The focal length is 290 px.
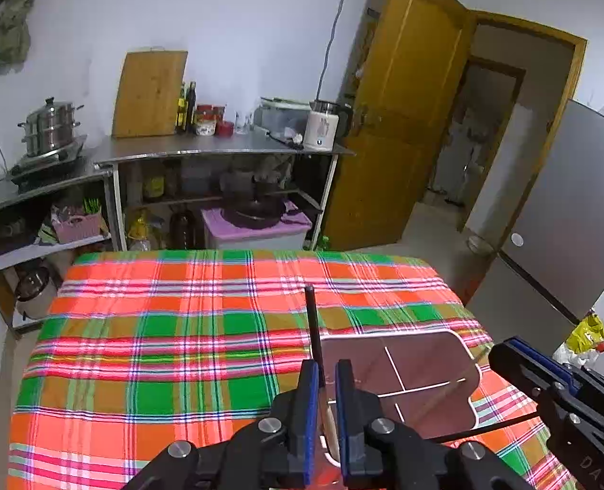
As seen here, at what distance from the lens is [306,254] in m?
0.577

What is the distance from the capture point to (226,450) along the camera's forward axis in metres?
0.062

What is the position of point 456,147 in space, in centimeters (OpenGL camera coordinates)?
(198.8, 137.6, -336.3)

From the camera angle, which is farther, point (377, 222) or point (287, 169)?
point (377, 222)

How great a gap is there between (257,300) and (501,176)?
297.7cm

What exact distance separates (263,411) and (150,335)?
178mm

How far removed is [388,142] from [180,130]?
3.844 ft

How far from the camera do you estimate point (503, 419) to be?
291mm

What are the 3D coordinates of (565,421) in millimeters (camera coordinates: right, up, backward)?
(114, -71, -69)

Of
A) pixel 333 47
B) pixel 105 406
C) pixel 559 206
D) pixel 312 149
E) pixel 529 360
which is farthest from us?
pixel 333 47

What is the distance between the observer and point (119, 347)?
0.305m

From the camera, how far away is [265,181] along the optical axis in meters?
1.619

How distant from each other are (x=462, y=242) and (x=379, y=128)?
1747 millimetres

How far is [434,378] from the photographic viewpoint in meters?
0.254

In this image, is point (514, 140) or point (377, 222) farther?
point (514, 140)

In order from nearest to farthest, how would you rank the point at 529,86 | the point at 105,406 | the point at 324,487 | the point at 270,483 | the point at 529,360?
the point at 270,483 < the point at 529,360 < the point at 324,487 < the point at 105,406 < the point at 529,86

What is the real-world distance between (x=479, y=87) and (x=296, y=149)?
296.3 cm

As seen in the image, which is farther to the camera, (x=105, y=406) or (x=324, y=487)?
(x=105, y=406)

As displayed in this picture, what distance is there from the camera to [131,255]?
486mm

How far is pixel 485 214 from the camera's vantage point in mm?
2644

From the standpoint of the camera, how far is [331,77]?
1.619 m

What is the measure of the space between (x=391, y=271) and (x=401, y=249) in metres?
1.747

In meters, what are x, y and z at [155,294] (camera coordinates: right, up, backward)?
(-0.230, -0.069, -0.412)
